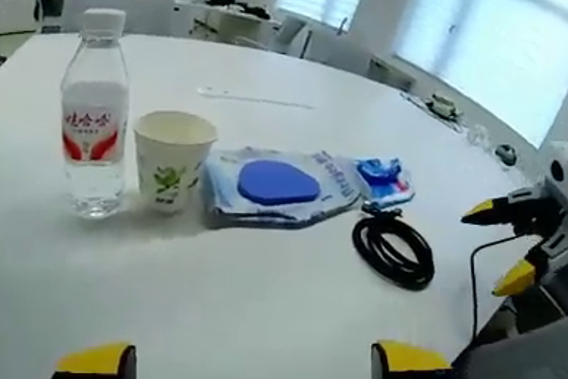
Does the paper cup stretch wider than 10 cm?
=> nope
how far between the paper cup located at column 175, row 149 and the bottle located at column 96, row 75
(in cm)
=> ~8.5 cm
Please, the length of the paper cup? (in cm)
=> ~9.3 cm
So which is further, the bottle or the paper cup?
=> the paper cup
